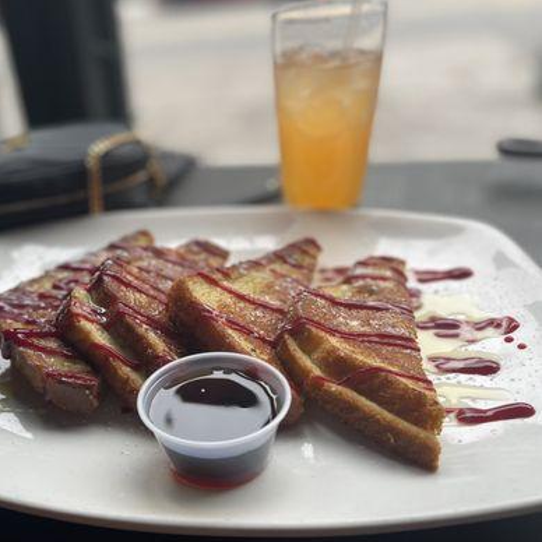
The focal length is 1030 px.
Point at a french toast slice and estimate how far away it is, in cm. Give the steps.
Pixel: (366, 358)
Endpoints: (327, 288), (430, 470)
Size in the image = √((430 - 327)² + (470 - 288)²) = 209 px
Physical size ≈ 9.7 cm
Depth = focal length × physical size / size in the image = 1030 × 9.7 / 209 = 47.8 cm
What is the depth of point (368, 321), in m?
0.501
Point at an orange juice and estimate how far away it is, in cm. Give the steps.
Pixel: (324, 125)
Endpoints: (319, 207), (330, 53)
Size in the image = √((330 - 319)² + (207 - 53)²) = 154 px
Physical size ≈ 9.5 cm
Depth = focal length × physical size / size in the image = 1030 × 9.5 / 154 = 63.5 cm
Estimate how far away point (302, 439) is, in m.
0.461
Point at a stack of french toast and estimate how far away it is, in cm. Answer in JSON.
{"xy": [226, 315], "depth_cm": 49.7}
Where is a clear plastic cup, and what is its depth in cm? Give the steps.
Pixel: (224, 451)
Endpoints: (206, 354), (226, 486)
Size in the image = √((226 - 206)² + (486 - 354)²) = 134 px
Physical size ≈ 5.7 cm
Depth = focal length × physical size / size in the image = 1030 × 5.7 / 134 = 43.8 cm
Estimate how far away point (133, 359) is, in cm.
48.9
